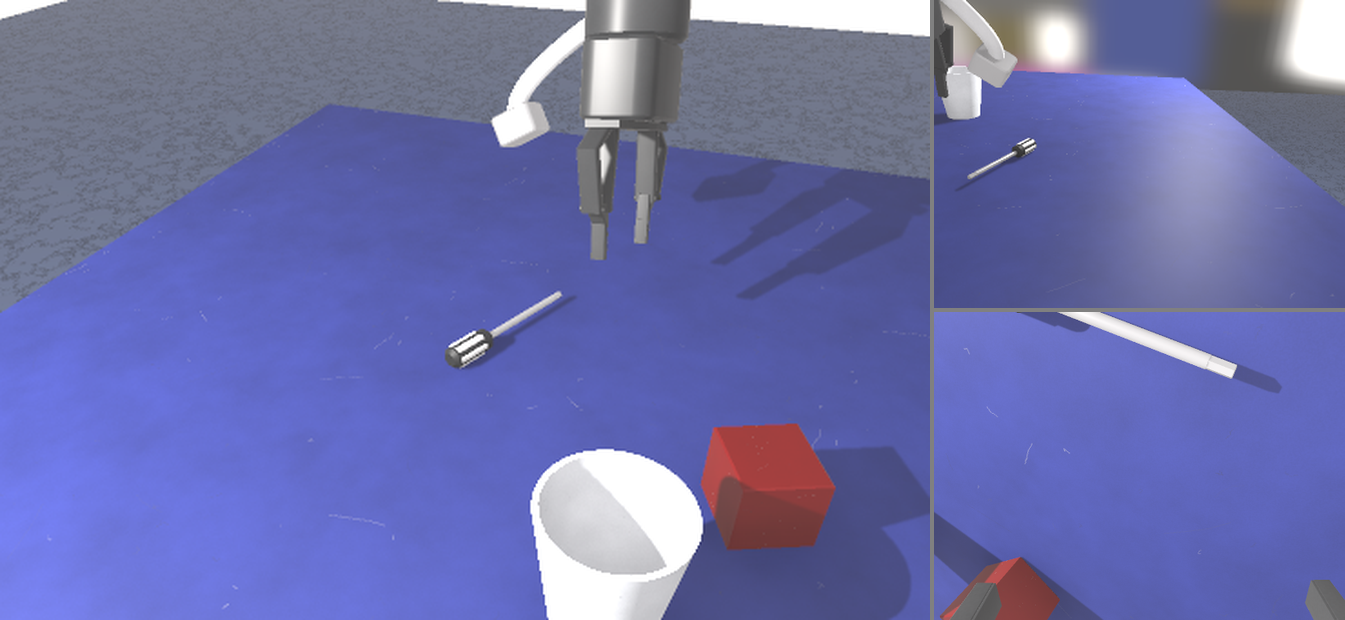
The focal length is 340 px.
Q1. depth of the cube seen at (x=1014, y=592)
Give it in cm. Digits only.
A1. 24.6

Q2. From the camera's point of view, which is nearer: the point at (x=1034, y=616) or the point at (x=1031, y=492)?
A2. point at (x=1031, y=492)

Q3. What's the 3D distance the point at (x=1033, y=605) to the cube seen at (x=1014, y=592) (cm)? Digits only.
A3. 1.9

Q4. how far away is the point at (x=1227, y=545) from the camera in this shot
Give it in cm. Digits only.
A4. 17.6

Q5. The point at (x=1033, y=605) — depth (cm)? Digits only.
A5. 25.4

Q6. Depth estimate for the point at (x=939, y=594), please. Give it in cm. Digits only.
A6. 36.2

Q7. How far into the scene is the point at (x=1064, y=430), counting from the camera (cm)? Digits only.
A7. 17.4

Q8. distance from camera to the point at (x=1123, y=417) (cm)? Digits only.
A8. 15.6

